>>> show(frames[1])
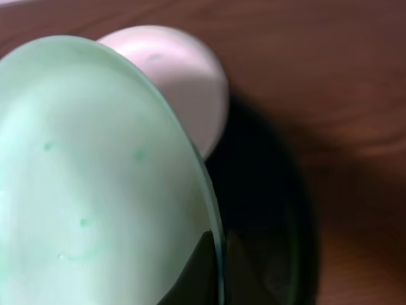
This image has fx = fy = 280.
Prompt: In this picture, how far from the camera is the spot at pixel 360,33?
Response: 0.336 metres.

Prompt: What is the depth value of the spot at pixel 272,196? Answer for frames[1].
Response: 0.272 metres.

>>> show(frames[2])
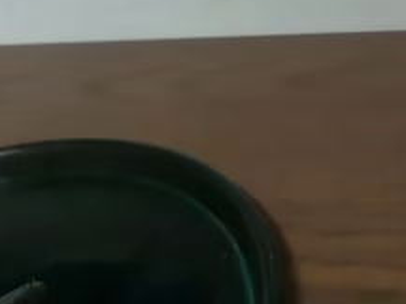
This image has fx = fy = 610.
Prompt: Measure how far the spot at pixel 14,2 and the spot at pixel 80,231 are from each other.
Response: 0.380 metres.

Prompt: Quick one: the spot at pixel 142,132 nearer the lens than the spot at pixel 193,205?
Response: No.

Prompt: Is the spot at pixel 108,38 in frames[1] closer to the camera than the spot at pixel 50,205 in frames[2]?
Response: Yes.

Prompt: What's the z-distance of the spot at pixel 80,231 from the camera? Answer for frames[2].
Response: 0.411 metres.

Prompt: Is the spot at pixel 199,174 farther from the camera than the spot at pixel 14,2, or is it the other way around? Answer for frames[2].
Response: The spot at pixel 14,2.

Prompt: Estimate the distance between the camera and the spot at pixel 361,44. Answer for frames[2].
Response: 0.569 metres.

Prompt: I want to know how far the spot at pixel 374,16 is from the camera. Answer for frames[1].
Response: 0.343 metres.

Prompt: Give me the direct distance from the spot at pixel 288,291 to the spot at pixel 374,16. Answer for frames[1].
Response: 0.345 metres.

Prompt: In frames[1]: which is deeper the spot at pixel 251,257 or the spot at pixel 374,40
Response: The spot at pixel 374,40.

